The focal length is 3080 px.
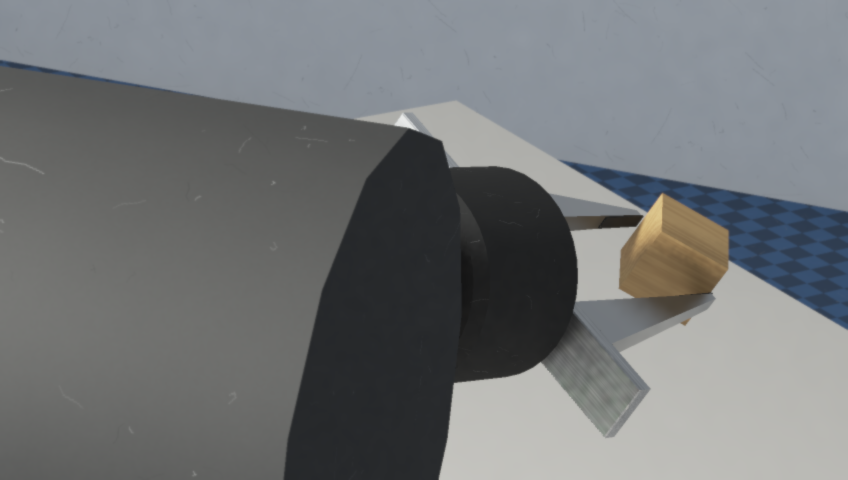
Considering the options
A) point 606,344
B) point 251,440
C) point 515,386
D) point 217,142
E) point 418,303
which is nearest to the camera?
point 251,440

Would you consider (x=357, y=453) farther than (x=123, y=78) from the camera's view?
No

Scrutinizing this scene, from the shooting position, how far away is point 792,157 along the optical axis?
3.575m

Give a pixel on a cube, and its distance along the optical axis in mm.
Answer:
(673, 253), 1086 mm

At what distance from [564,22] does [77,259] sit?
124.70 inches

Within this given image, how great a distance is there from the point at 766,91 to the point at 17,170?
3116 millimetres

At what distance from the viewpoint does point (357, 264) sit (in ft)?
1.557

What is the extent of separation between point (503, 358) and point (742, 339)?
0.582 metres

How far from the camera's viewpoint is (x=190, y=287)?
18.17 inches

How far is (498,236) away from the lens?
97.4cm

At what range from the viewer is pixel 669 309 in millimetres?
1063

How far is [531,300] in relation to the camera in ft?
3.229

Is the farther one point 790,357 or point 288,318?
point 790,357

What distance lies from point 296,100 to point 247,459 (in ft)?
10.936

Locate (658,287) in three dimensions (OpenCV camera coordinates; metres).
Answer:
(0.083, 0.017, 1.093)

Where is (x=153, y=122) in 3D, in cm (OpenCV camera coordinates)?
(-4.3, -1.9, 48.9)

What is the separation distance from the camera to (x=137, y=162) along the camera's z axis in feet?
1.568

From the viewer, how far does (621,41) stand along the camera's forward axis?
3599mm
